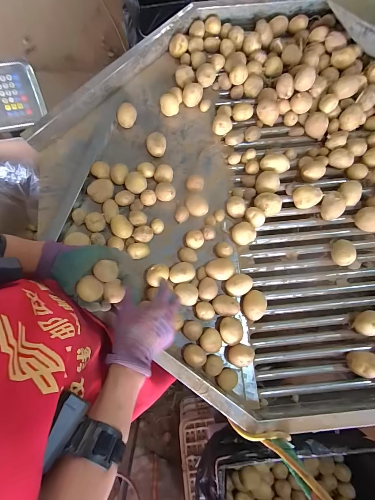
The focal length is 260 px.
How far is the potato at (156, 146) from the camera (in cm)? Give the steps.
Edge pixels: (156, 131), (156, 157)
Physical size ≈ 6.3 cm
Apparent size = 157 - 131 = 26 px
Depth = focal length * physical size / apparent size = 260 * 6.3 / 26 = 63.0 cm
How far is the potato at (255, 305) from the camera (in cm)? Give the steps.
Edge pixels: (254, 289), (254, 321)
Physical size ≈ 6.5 cm
Apparent size = 321 - 289 = 32 px
Depth = focal length * physical size / apparent size = 260 * 6.5 / 32 = 52.8 cm
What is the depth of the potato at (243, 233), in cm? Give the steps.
Edge pixels: (230, 233), (256, 233)
Physical size ≈ 5.6 cm
Apparent size = 256 - 230 = 26 px
Depth = focal length * physical size / apparent size = 260 * 5.6 / 26 = 56.0 cm
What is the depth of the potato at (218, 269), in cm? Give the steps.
Edge pixels: (205, 269), (235, 269)
Physical size ≈ 6.3 cm
Apparent size = 235 - 205 = 30 px
Depth = focal length * physical size / apparent size = 260 * 6.3 / 30 = 54.6 cm
